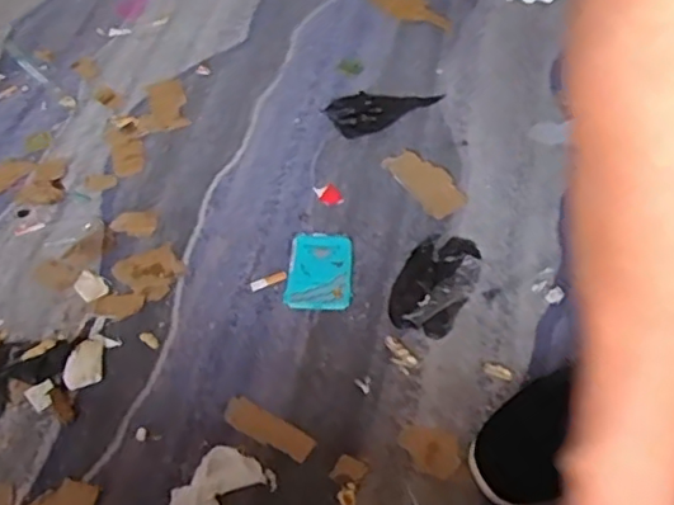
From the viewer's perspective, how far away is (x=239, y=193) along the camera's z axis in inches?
37.14

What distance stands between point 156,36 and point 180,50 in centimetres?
5.1

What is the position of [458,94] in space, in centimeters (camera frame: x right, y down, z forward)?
(17.3, -22.4, 103.1)

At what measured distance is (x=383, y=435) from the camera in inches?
29.38

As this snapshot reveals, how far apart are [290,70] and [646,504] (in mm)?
891

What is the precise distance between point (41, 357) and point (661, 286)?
69.4 cm

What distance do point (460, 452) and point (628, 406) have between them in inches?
18.17

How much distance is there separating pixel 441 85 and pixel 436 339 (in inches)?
16.21

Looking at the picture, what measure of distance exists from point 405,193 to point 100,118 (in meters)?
0.44

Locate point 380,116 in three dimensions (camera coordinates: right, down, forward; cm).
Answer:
(6.0, -19.0, 101.0)

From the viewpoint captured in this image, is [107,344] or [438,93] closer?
[107,344]

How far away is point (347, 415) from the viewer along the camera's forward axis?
29.86 inches

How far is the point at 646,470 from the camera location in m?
0.29

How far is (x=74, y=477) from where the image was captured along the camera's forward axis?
2.335 ft

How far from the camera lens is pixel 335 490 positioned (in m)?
0.71

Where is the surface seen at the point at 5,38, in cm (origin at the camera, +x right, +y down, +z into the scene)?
(-52.0, -33.6, 111.8)

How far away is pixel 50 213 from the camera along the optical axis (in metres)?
0.91

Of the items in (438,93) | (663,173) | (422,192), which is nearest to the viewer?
(663,173)

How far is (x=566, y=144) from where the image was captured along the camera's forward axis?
96.8 centimetres

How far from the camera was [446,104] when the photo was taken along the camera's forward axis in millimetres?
1023

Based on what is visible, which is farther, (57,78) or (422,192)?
(57,78)

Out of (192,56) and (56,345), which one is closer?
(56,345)

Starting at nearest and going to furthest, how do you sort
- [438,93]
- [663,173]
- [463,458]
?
[663,173] < [463,458] < [438,93]
